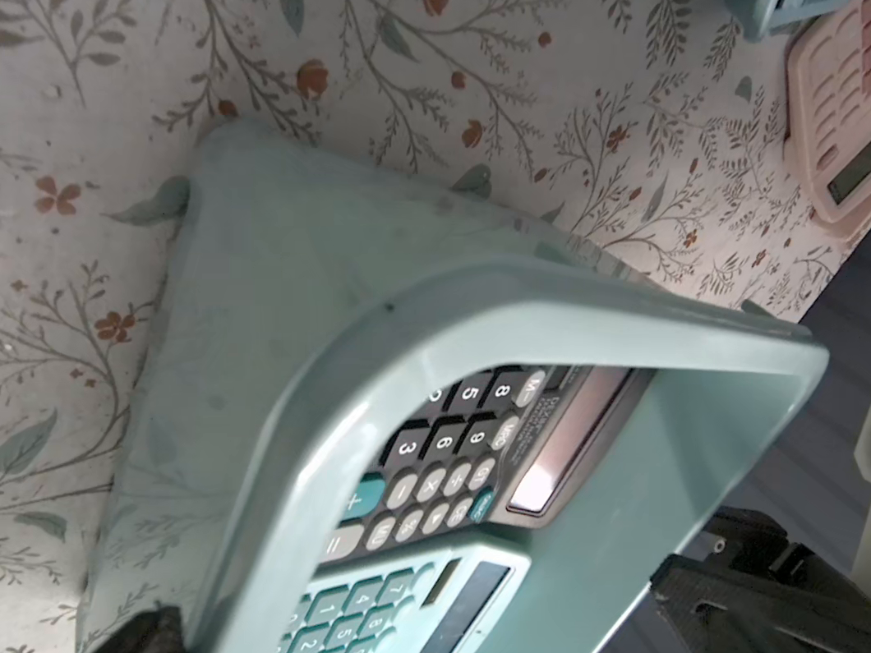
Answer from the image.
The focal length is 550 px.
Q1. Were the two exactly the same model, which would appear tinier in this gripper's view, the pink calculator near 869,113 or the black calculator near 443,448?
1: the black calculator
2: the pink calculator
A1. 2

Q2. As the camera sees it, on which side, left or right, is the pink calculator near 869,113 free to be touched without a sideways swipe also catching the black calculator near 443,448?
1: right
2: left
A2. 1

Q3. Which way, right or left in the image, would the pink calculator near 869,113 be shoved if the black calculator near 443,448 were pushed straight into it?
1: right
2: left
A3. 1

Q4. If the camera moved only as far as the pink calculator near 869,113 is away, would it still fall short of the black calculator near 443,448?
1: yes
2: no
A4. 2

